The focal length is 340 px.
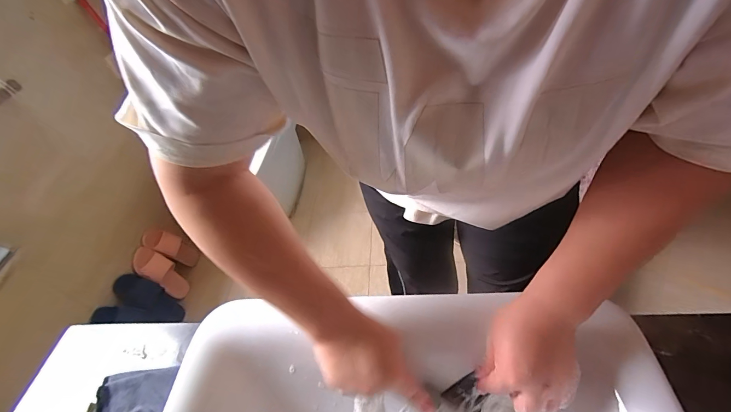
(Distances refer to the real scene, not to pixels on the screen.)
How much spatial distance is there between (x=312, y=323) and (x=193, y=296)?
52.28 inches

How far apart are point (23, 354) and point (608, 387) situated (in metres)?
1.342

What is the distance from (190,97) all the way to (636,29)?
27.8 cm

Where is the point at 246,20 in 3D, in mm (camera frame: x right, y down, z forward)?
(-72, -112, 204)

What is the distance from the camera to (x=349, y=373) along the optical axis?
1.189 ft

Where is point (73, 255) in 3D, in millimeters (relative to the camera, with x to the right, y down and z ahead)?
(-967, 162, 1114)

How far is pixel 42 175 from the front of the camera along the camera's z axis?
3.388ft

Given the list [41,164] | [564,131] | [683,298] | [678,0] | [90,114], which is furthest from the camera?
[90,114]

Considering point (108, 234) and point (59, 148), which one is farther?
point (108, 234)

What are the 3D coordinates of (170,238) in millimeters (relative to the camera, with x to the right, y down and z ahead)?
(-868, 145, 1504)

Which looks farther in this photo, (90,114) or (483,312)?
(90,114)

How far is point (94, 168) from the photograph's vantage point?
1.213 meters

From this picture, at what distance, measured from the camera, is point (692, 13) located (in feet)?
0.565

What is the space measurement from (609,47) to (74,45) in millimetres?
1619

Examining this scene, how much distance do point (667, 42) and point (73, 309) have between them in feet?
4.892

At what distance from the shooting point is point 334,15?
206 mm

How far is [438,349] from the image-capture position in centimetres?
43.3

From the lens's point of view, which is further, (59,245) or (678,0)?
(59,245)

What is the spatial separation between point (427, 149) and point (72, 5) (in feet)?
5.286

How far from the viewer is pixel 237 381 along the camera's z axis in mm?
429

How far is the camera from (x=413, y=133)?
244mm

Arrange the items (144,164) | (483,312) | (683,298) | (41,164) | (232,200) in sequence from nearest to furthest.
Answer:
(232,200)
(483,312)
(683,298)
(41,164)
(144,164)

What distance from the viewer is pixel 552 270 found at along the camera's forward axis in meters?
0.352
